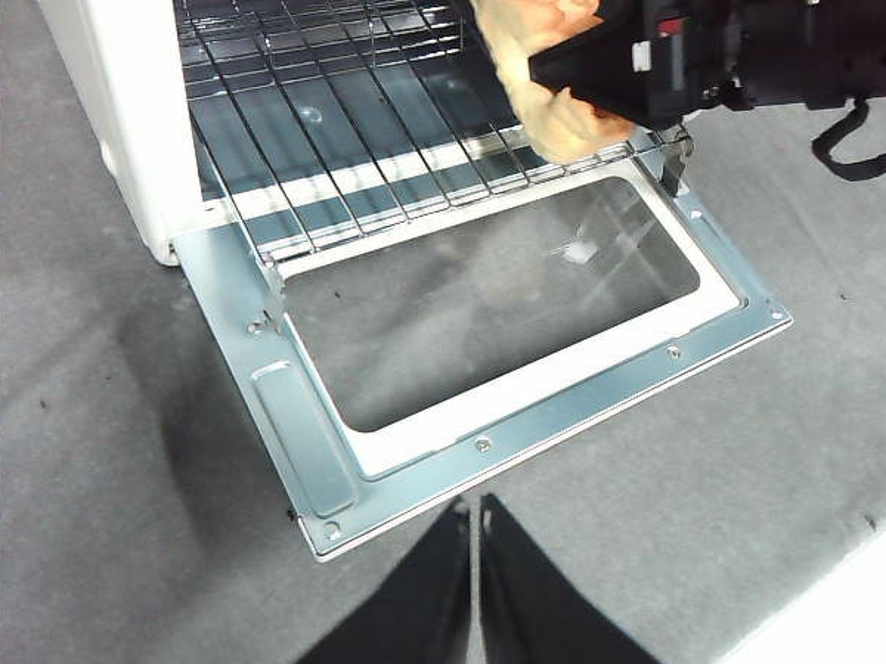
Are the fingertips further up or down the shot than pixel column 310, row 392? Down.
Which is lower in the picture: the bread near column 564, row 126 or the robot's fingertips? The robot's fingertips.
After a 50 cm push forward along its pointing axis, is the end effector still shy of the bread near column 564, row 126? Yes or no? No.
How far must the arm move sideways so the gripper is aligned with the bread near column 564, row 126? 0.041 m right.
